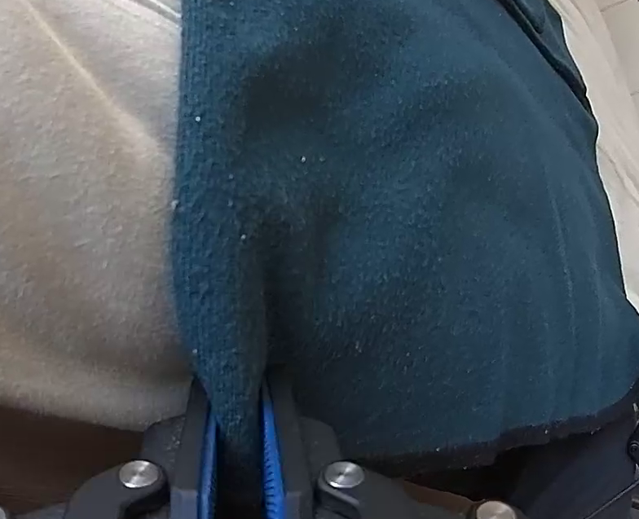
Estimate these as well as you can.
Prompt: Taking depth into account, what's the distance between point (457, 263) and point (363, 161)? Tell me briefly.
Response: It comes to 5.5 centimeters.

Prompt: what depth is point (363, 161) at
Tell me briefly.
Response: 16.0 centimeters, roughly.

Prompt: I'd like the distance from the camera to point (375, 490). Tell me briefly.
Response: Roughly 7.6 centimeters.

